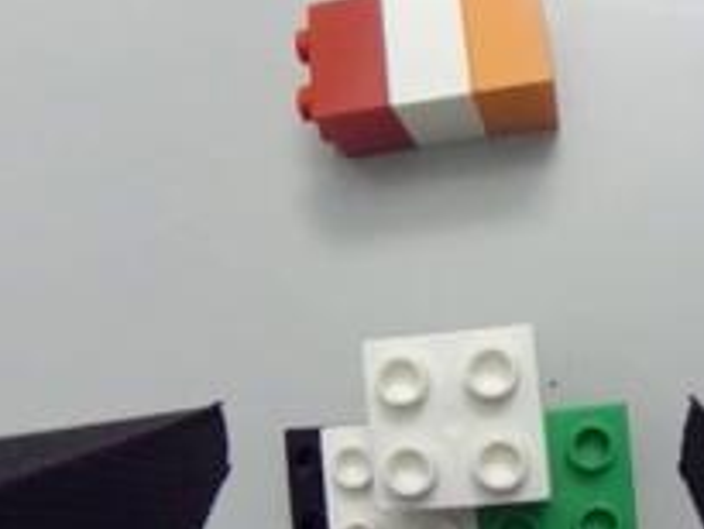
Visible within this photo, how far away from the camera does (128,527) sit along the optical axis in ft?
0.290

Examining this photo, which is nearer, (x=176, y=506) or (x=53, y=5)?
(x=176, y=506)

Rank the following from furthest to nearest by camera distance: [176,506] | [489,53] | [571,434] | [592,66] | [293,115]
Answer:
1. [293,115]
2. [592,66]
3. [489,53]
4. [571,434]
5. [176,506]

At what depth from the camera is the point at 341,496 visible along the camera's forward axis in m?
0.156

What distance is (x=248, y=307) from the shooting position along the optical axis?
211 mm

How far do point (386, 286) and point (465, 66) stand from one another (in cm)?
6.1

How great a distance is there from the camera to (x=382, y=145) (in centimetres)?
20.2

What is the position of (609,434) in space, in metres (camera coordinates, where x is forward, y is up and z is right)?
(0.141, -0.033, 0.049)

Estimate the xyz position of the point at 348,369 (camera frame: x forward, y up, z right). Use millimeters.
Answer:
(200, -27, -1)

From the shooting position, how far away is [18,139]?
246 millimetres

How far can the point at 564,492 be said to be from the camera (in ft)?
0.471

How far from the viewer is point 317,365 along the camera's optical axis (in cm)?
20.3

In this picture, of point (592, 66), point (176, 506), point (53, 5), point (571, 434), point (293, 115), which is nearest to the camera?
point (176, 506)

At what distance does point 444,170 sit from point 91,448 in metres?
0.138

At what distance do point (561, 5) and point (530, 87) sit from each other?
47 mm

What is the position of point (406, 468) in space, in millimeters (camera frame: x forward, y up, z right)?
(134, -36, 9)

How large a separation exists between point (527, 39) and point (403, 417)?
0.294ft

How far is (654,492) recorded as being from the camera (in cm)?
17.3

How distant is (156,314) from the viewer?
0.219 meters

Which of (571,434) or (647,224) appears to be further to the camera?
(647,224)

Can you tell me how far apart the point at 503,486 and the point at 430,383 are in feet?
0.072

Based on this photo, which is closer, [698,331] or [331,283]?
[698,331]

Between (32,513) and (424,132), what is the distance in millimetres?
143
